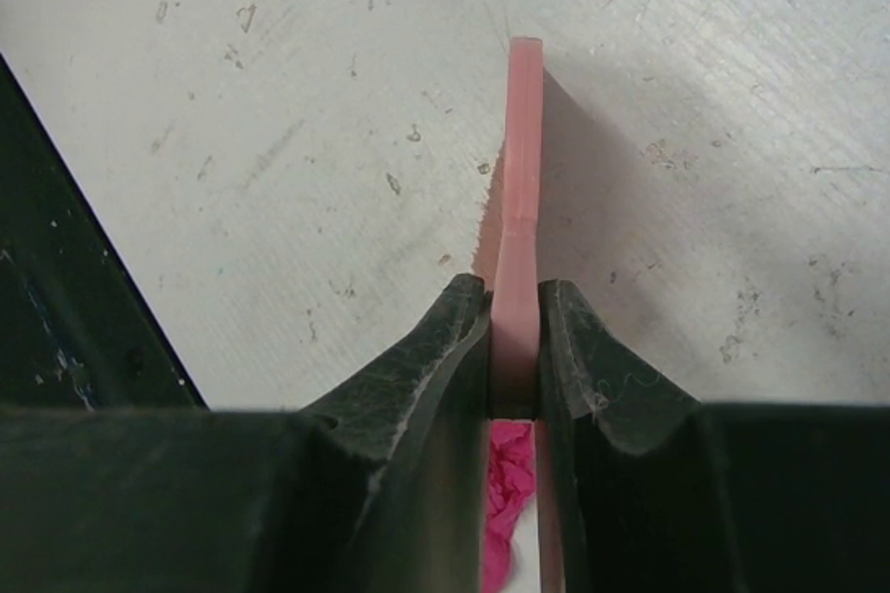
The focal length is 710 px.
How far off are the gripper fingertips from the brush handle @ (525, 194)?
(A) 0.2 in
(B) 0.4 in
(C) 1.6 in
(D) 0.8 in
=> (C) 1.6 in
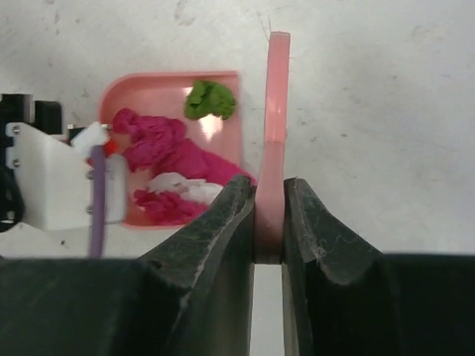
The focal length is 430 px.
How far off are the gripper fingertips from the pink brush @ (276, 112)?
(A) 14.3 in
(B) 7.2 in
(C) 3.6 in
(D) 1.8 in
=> (D) 1.8 in
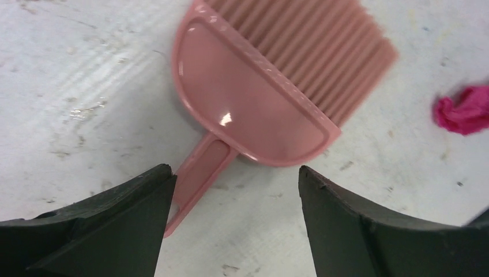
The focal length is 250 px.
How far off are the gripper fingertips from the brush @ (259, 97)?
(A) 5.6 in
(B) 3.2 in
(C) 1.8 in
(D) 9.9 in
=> (C) 1.8 in
